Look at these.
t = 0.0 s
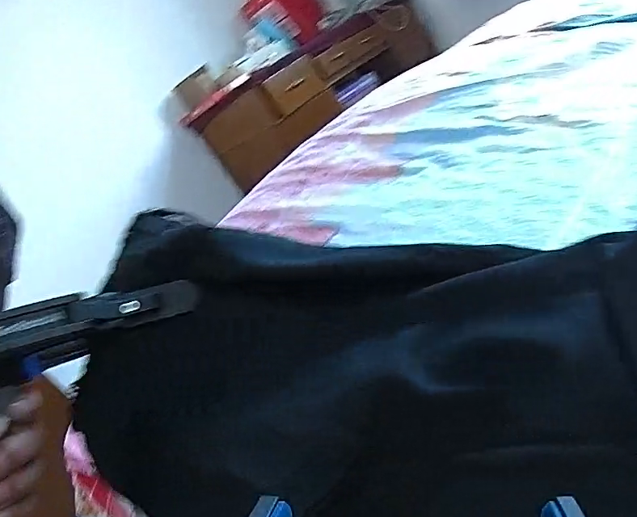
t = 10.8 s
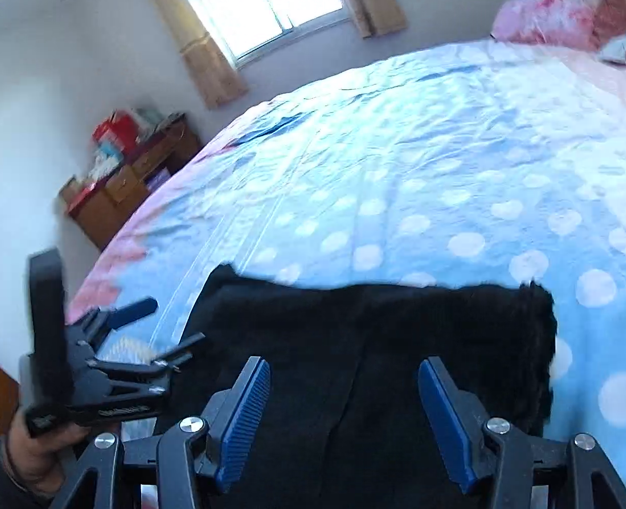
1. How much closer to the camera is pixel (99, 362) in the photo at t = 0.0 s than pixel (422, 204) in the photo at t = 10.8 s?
0.053m
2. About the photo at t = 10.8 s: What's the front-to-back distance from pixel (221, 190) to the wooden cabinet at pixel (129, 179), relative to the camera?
~1.196m
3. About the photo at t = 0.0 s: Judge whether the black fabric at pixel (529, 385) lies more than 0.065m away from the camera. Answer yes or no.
Yes
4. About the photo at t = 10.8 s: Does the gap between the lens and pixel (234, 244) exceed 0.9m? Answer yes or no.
No
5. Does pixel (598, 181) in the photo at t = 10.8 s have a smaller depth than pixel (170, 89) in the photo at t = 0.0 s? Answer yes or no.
Yes
